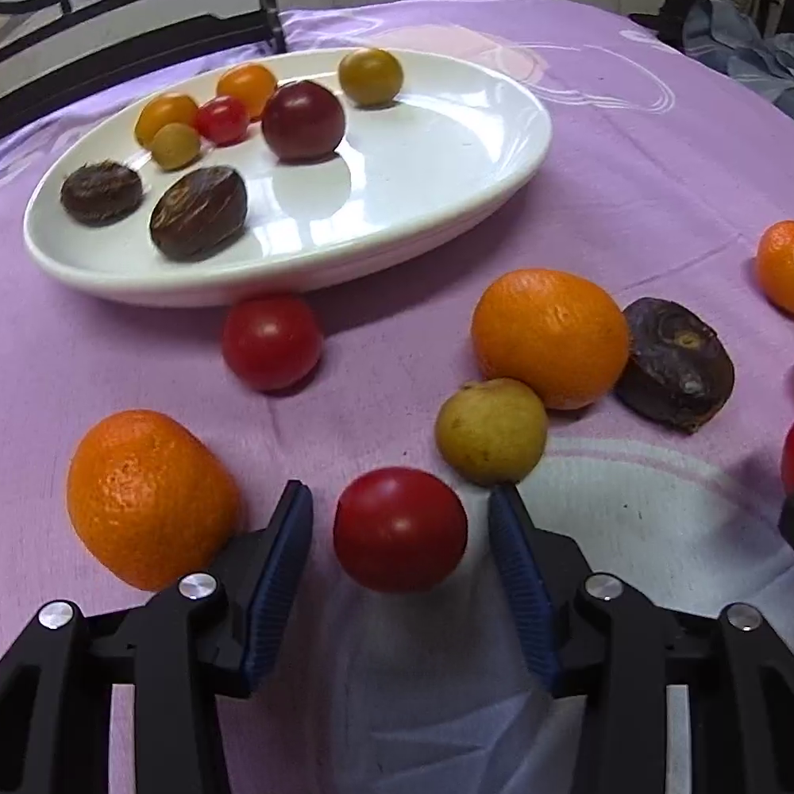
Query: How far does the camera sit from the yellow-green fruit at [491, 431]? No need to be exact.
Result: Around 12 centimeters.
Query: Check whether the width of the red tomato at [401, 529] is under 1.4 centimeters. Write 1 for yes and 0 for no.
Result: 0
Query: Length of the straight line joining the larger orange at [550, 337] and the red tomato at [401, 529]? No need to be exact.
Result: Somewhere around 6 centimeters.
